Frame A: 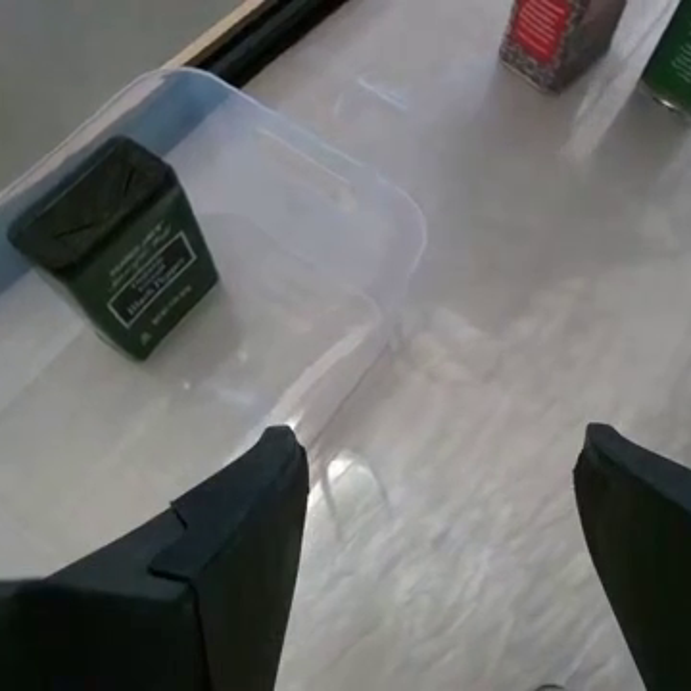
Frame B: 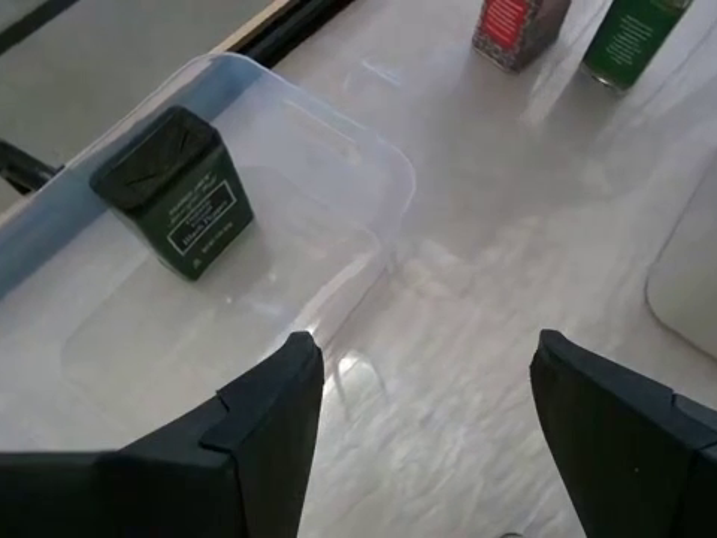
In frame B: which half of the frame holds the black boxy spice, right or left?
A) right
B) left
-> B
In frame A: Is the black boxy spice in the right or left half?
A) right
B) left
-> B
